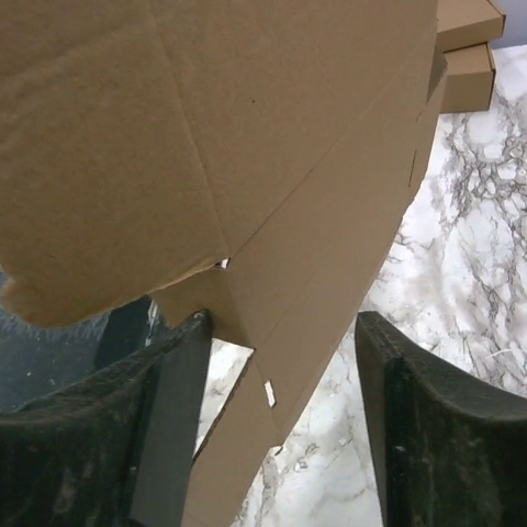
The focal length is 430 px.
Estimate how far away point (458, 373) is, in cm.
9.0
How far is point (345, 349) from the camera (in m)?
0.44
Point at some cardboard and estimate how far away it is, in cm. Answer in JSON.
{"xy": [468, 22], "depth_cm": 58.6}
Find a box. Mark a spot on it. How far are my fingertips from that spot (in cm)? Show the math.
Where the fingertips would meet: pixel (283, 318), depth ≈ 14.9 cm
Box: pixel (470, 65), depth ≈ 58.4 cm
Ahead = object depth - fingertip depth = 58.4 - 14.9 = 43.5 cm
Right of the fingertips ≈ 23.5 cm
Down from the fingertips ≈ -29.1 cm
Distance = sqrt(ahead^2 + right^2 + down^2) = sqrt(43.5^2 + 23.5^2 + (-29.1)^2) = 57.4 cm
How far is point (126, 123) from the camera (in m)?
0.10
